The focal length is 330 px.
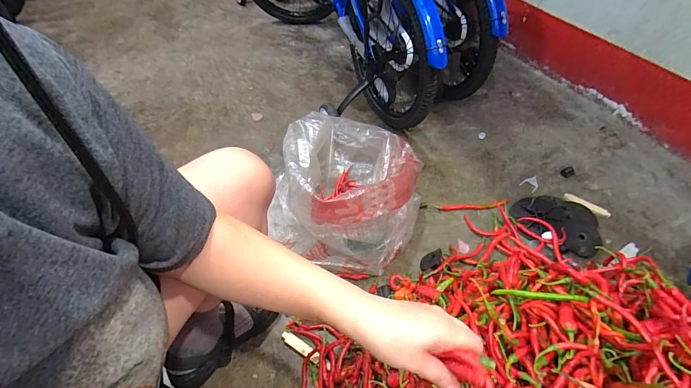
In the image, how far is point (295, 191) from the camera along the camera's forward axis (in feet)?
2.21

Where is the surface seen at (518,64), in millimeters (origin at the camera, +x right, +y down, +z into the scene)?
(713, -534, 1380)

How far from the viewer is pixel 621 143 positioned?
1.09 meters

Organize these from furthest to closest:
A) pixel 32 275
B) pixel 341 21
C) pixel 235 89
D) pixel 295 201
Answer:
pixel 235 89 > pixel 341 21 > pixel 295 201 > pixel 32 275

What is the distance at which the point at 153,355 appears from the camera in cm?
21.4

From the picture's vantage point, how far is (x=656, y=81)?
1051 millimetres

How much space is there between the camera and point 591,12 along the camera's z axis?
1.15 metres

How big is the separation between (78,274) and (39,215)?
0.03 metres

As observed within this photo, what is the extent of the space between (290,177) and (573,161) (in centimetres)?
88.2

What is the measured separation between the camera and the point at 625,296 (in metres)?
0.60

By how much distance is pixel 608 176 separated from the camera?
98.2 centimetres

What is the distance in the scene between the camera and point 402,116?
1033 millimetres

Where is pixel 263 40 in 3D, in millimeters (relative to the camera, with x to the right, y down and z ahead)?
(-359, -671, 1459)

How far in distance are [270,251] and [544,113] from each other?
1.22 meters

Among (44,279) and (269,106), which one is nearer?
(44,279)

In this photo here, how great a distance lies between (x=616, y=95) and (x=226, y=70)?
1431mm

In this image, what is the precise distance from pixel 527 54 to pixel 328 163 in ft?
3.36

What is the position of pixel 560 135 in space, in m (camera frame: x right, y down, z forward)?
(0.705, -0.192, 1.098)

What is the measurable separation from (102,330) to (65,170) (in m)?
0.09

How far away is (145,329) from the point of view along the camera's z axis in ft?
0.69

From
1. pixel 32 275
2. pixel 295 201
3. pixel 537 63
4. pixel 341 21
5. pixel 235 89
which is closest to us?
pixel 32 275

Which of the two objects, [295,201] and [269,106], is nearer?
[295,201]
